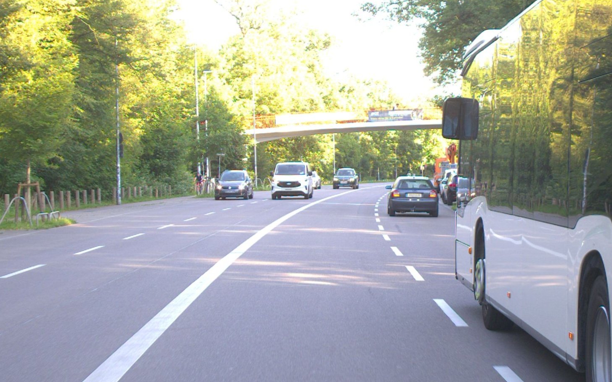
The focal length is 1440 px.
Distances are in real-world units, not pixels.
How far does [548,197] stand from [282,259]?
13.9 metres

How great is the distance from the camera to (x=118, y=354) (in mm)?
12139

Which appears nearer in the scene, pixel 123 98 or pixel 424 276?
pixel 424 276

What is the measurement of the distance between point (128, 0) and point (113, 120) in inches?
272

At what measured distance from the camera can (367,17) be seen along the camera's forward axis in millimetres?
57902

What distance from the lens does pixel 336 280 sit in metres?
20.1

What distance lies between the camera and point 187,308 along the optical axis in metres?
16.0

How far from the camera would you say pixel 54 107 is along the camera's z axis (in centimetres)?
4054

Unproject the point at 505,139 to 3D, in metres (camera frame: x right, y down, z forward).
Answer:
(1.82, -0.47, 13.16)

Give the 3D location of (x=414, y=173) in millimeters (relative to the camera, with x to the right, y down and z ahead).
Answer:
(3697, -592, 48936)

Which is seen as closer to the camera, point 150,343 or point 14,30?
point 150,343

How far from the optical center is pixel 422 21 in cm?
5345

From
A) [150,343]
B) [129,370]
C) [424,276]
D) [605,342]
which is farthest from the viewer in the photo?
[424,276]

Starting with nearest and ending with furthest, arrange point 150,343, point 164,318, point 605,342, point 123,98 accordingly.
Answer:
1. point 605,342
2. point 150,343
3. point 164,318
4. point 123,98

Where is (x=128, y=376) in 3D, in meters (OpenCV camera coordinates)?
(-1.33, 1.38, 10.79)

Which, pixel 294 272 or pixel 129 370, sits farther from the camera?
pixel 294 272

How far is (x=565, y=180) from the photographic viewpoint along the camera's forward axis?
965 centimetres

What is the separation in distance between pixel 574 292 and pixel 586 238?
19.2 inches

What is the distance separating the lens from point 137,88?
76.8 metres

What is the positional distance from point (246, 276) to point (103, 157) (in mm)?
50777

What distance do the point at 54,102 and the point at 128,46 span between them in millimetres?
26158

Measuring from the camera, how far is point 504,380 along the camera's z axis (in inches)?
422

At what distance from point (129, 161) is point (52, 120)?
3410 cm
